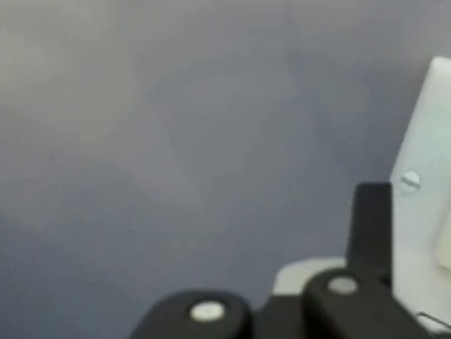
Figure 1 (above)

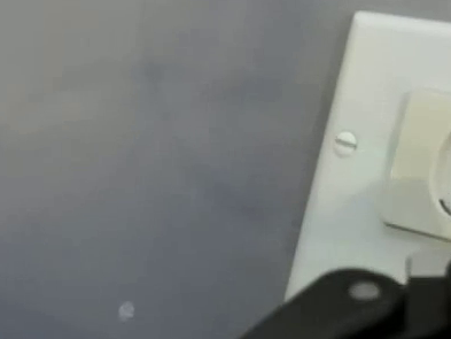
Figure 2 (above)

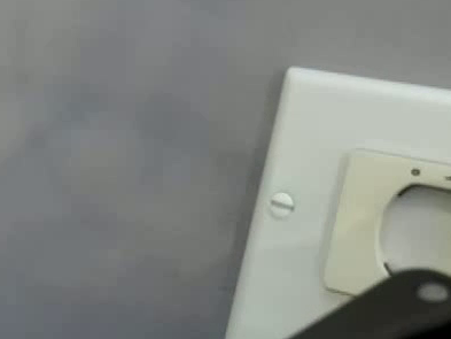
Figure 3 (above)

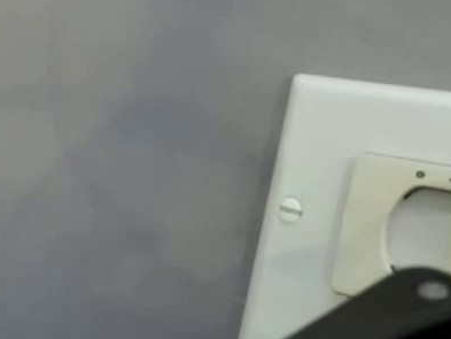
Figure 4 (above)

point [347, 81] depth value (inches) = 8.3
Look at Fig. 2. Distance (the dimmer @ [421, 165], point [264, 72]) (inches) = 2.3
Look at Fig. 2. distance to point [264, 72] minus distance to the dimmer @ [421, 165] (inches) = 1.5
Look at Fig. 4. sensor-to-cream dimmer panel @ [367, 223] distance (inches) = 7.7
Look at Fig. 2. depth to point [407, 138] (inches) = 7.9
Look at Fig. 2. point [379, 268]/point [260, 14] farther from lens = point [260, 14]
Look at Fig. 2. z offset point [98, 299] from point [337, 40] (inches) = 1.6
